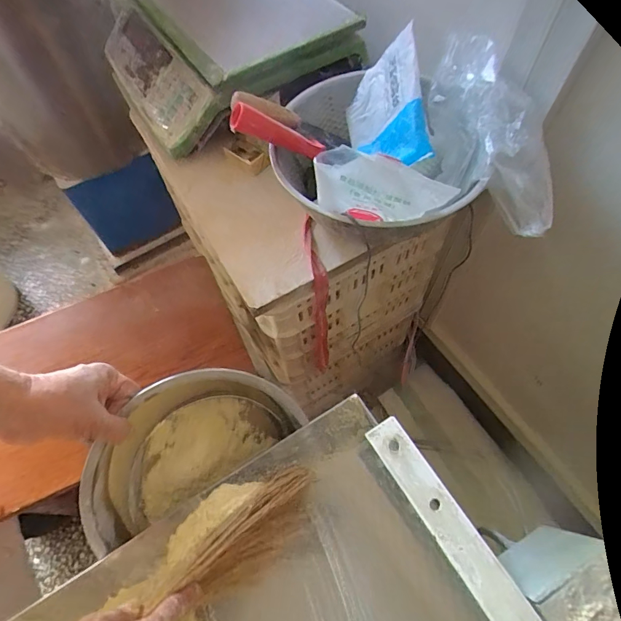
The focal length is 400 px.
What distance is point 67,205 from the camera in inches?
53.71

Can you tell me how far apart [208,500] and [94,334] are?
32.5 cm

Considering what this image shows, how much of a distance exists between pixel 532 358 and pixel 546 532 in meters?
0.39

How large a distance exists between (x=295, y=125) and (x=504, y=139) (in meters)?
0.22

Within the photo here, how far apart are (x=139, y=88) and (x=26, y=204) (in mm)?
1009

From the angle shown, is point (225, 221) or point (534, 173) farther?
point (225, 221)

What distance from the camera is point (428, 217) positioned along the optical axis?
0.40 metres

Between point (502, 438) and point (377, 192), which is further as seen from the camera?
point (502, 438)

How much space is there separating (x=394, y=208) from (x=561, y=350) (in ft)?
1.74

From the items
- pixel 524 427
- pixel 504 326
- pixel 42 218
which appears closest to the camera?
pixel 504 326

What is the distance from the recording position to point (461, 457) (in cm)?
76.1

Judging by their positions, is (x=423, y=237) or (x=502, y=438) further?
(x=502, y=438)

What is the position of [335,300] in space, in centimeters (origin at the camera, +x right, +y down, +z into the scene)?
(3.6, -1.4, 57.7)

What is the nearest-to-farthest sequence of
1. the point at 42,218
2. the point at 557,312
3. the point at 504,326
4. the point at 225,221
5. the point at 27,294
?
the point at 225,221 < the point at 557,312 < the point at 504,326 < the point at 27,294 < the point at 42,218

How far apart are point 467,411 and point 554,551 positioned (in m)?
0.60

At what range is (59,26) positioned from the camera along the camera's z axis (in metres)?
0.73

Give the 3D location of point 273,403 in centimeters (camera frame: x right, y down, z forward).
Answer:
(-4.1, 10.3, 44.7)

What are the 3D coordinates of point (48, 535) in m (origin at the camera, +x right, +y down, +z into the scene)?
(-0.576, 0.495, 0.886)

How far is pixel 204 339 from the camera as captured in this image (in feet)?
1.86

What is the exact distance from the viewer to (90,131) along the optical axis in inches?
34.01

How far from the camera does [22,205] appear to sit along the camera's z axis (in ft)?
4.40

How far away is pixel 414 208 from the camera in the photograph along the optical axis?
1.205 ft

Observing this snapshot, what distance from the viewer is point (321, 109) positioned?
0.52 meters
